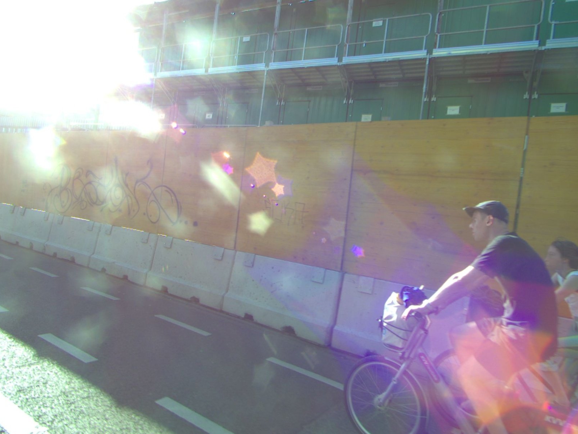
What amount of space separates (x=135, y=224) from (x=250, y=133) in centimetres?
329

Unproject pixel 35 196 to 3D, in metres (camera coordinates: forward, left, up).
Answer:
(9.79, 6.76, 0.52)

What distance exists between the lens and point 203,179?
651cm

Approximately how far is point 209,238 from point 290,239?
1708mm

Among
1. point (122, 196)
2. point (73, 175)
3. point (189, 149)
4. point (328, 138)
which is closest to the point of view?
point (328, 138)

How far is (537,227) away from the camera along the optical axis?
377cm

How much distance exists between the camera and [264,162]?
5.77 meters

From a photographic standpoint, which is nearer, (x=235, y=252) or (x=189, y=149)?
(x=235, y=252)

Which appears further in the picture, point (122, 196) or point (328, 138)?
point (122, 196)

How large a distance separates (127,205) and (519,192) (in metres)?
7.11

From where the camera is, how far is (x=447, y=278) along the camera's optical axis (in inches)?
167

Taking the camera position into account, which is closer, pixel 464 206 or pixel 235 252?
pixel 464 206

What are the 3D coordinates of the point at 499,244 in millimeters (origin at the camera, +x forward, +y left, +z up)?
(2312, -1395, -174)

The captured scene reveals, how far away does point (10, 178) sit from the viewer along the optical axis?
1068cm

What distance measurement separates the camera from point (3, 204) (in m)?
11.0

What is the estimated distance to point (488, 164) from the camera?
4.05 m

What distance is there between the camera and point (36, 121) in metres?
55.2

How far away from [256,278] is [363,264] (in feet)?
5.87

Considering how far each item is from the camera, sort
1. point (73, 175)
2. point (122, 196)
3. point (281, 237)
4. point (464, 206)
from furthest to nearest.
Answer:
1. point (73, 175)
2. point (122, 196)
3. point (281, 237)
4. point (464, 206)

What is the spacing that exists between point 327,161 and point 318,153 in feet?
0.65

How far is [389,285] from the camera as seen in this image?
4.55m

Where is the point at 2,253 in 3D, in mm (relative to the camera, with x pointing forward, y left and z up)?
(8558, 6693, -831)

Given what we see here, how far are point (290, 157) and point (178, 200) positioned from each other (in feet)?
8.44
